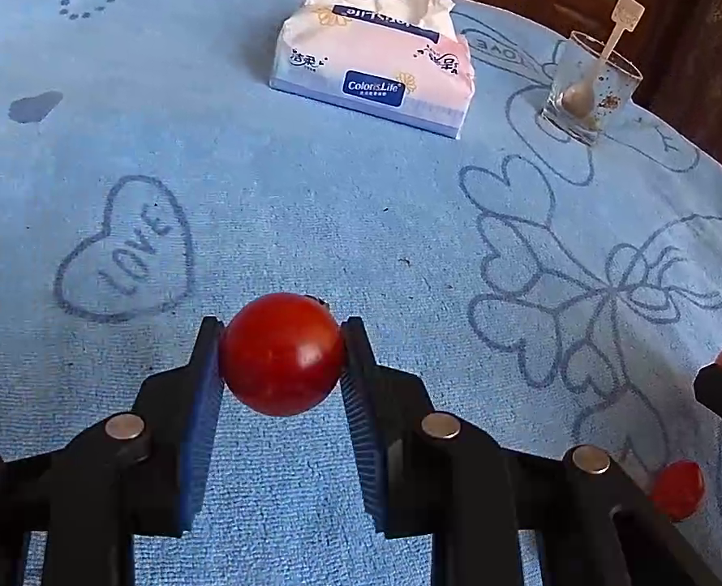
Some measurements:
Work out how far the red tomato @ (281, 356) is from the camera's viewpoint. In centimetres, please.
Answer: Its depth is about 10.6cm.
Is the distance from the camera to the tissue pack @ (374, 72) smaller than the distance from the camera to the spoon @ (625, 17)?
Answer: Yes.
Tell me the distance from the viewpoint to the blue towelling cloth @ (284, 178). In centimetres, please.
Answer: It's about 24.3cm away.
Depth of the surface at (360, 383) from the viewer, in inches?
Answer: Roughly 3.9in.
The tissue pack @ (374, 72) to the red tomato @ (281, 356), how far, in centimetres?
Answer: Close to 22.7cm.
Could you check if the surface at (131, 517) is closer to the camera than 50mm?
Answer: No.
